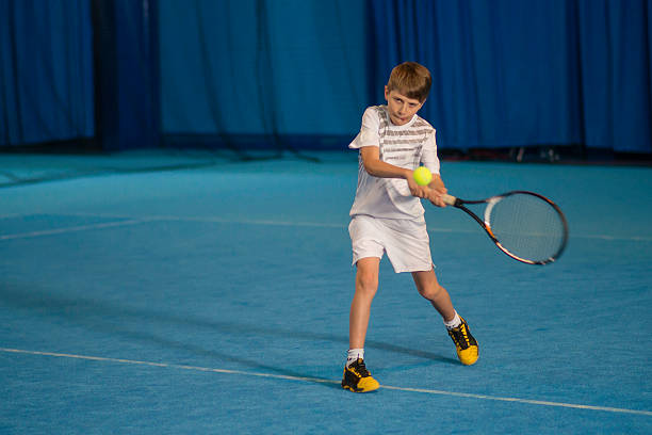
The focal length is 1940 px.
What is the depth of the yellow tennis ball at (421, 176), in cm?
624.6
